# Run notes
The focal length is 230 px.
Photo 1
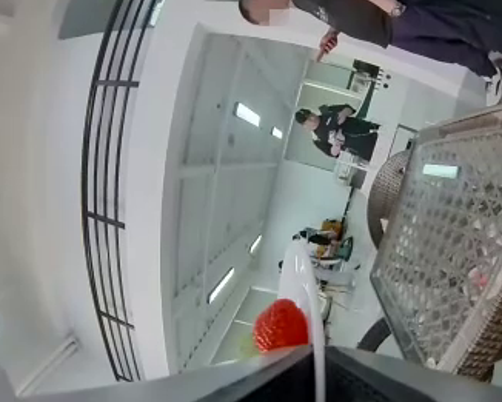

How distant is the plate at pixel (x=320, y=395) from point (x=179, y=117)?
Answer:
Just about 2.3m.
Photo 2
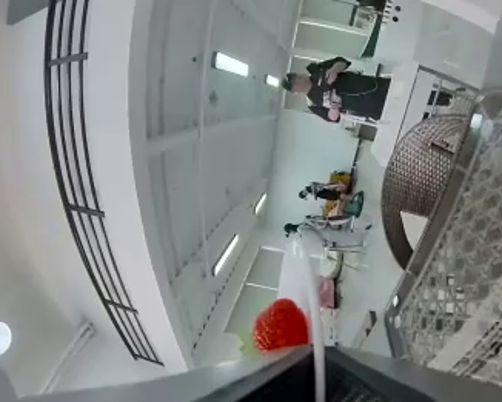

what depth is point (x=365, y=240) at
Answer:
That's 3.7m.
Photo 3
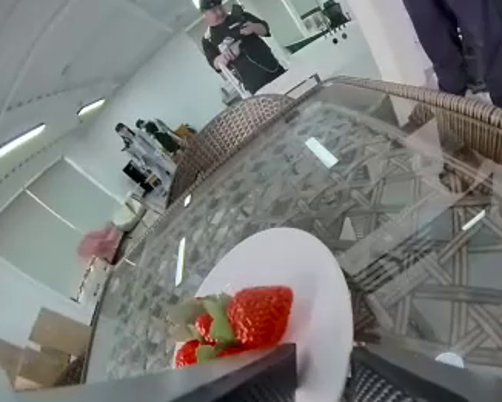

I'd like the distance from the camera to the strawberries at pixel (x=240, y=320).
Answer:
Looks like 0.1m.
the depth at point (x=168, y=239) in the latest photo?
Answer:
Point (x=168, y=239) in the latest photo sits about 0.4m away.
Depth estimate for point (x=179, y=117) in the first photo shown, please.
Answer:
Roughly 2.1m.
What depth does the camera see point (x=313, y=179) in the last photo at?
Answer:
Somewhere near 0.2m.
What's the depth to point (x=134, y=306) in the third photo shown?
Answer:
Its depth is about 0.3m.
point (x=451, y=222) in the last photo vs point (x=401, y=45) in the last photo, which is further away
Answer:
The farther one is point (x=401, y=45) in the last photo.
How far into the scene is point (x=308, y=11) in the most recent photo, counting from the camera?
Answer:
4.9m.
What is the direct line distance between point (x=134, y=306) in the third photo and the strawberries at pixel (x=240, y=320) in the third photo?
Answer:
Around 0.3m.
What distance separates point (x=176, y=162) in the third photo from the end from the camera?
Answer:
It's about 2.3m away.
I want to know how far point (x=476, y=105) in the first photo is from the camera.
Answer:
About 1.0m from the camera.
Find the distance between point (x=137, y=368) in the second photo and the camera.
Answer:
That's 3.4m.
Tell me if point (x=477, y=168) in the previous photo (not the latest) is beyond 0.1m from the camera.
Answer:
Yep.
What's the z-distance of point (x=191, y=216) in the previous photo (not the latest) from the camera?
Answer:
I'd say 3.2m.
